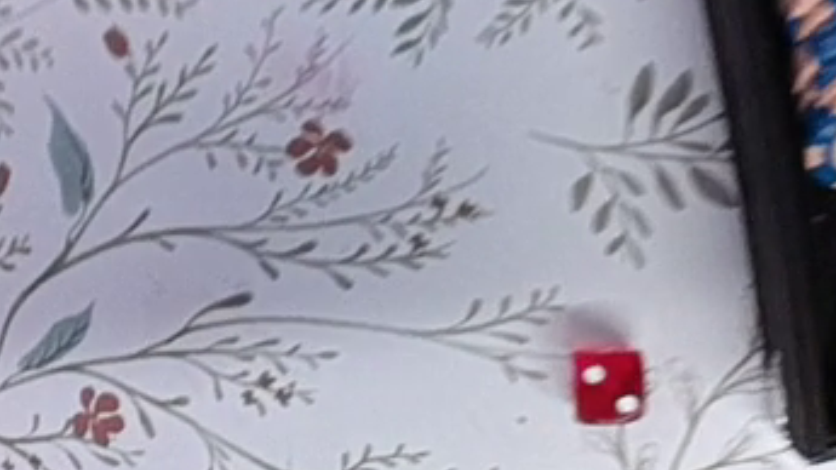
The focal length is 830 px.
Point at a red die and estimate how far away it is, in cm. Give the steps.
Location: (611, 376)
Opposite edges: (608, 350), (608, 422)
Span in the image = 422 − 350 = 72 px
Real span ≈ 1.6 cm
Distance = focal length × real span ÷ span in the image = 830 × 1.6 ÷ 72 = 18.4 cm
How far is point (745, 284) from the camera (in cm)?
19.0
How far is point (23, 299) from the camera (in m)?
0.189
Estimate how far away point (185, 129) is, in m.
0.193
